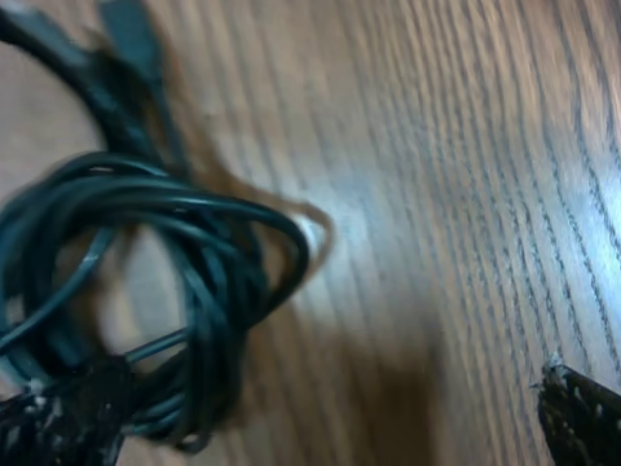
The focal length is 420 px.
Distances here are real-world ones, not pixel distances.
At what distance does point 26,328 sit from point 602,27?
0.653 ft

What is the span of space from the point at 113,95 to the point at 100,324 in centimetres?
8.2

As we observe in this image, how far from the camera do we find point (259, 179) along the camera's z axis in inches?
5.68

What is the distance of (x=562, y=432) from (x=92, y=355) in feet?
0.482

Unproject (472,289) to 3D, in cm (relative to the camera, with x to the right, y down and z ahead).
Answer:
(5.1, 1.8, 12.9)

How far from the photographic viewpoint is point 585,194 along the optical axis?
0.394 feet

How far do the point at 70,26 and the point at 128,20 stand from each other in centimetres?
2.6

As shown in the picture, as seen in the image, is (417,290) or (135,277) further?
(135,277)

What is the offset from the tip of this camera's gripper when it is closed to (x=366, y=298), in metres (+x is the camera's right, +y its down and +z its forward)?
(0.012, -0.013, 0.042)

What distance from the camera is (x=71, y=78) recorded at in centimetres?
15.3

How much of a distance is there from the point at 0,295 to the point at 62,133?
0.200ft

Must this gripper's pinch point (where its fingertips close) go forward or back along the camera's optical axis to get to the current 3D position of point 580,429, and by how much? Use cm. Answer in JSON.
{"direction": "back", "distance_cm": 1.7}

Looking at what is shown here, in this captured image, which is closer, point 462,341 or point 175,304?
point 462,341

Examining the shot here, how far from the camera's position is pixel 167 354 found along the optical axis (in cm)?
15.1

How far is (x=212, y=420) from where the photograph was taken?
0.141 m

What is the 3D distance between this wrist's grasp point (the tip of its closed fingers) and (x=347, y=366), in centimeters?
4.5

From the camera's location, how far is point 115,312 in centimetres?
15.9

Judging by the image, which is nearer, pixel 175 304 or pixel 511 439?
pixel 511 439

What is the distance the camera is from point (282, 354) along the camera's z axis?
0.144 m

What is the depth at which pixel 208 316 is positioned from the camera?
13.1cm

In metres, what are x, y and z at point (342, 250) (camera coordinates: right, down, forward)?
(0.011, 0.006, 0.138)

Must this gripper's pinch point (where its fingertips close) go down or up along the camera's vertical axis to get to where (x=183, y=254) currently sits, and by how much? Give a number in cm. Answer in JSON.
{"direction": "up", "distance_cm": 2.7}

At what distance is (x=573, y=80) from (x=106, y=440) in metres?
0.153

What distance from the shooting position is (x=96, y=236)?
150 millimetres

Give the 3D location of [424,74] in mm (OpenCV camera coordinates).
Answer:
(36, -50, 130)
